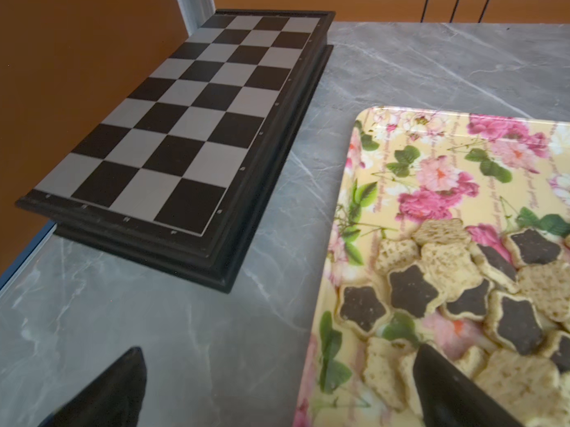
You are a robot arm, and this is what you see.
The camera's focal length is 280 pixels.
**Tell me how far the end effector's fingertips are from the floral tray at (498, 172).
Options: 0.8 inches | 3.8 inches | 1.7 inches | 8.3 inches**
8.3 inches

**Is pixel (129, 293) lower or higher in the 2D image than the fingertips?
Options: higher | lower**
higher

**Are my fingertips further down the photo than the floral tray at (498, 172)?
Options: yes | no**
yes

